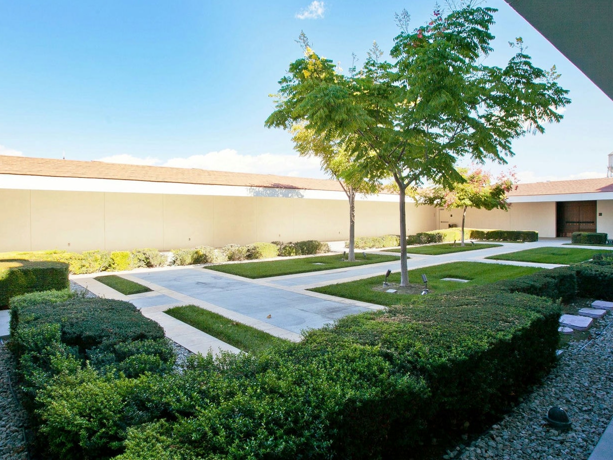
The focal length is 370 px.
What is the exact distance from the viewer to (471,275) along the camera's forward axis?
12.0 metres

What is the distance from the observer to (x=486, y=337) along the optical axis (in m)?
3.58

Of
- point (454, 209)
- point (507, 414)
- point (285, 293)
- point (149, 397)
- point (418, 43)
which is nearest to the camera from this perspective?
point (149, 397)

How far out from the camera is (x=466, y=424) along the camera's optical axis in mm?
3338

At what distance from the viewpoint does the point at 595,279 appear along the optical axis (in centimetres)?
883

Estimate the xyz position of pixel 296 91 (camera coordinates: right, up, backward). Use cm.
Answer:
(-26, 313, -835)

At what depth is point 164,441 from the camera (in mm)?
1887

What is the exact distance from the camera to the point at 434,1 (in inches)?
301

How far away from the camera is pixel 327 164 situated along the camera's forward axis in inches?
597

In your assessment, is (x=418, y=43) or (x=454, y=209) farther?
(x=454, y=209)

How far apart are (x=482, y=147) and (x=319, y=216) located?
1816 centimetres

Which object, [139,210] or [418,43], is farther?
[139,210]

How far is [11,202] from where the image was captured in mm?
15382

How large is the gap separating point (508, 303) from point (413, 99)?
14.0 feet

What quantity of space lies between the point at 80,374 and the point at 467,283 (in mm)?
9986

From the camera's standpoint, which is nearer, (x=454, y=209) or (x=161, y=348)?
(x=161, y=348)

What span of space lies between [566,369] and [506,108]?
17.4 feet

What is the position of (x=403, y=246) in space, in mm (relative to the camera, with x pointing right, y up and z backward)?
(2530, -417, -9914)

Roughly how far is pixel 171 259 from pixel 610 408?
1470cm

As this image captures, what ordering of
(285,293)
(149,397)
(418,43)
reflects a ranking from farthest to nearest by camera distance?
(285,293), (418,43), (149,397)

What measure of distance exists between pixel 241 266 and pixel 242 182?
7573 millimetres

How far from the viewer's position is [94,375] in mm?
2737

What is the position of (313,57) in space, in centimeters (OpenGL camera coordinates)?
(15, 383, -821)
